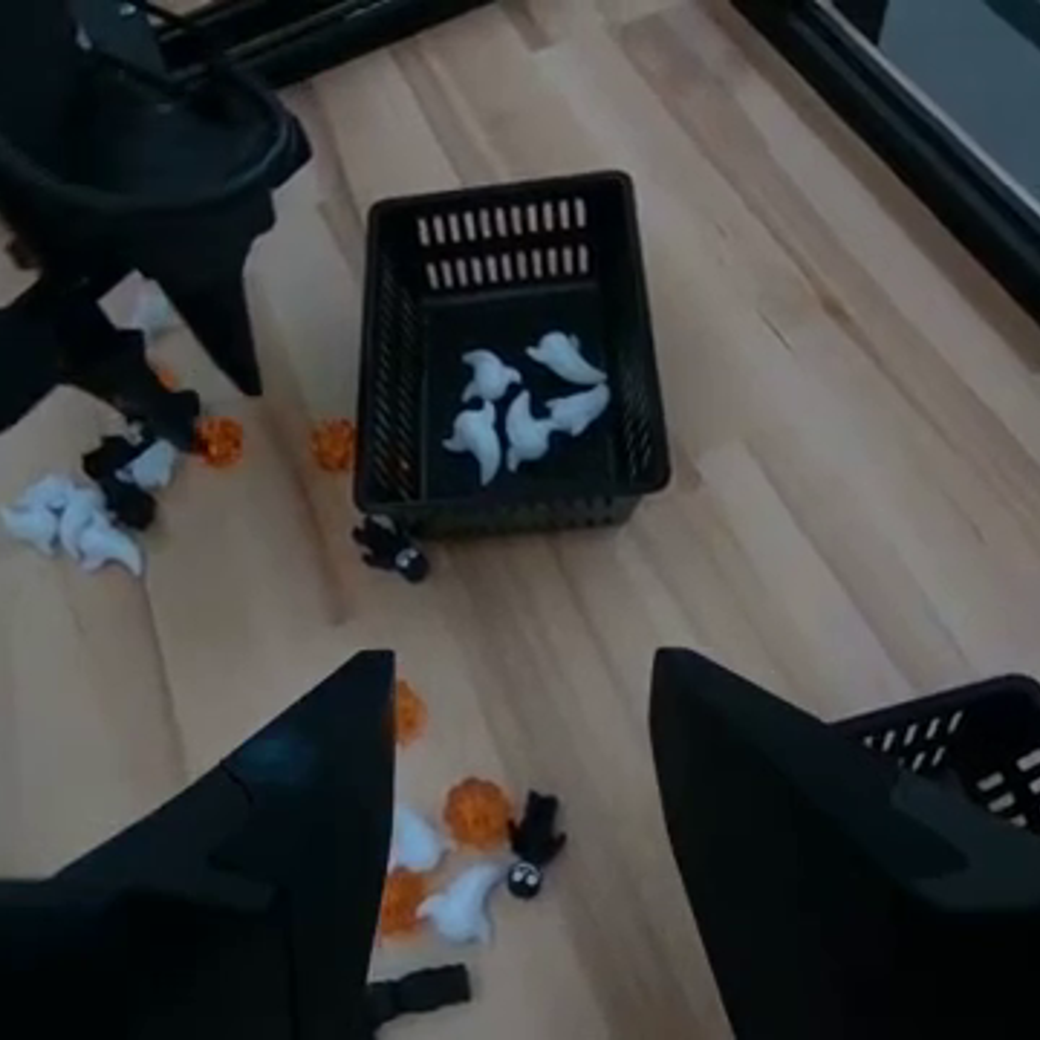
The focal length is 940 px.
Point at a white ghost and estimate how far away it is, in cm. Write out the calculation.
Location: (457, 905)
Edges: (450, 940), (466, 870)
Size in the image = √((466 - 450)² + (940 - 870)²) = 72 px
True size ≈ 2.3 cm
Depth = focal length × true size / size in the image = 940 × 2.3 / 72 = 30.0 cm
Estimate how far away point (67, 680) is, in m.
0.387
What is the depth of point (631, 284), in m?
0.361
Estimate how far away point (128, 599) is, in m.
0.400
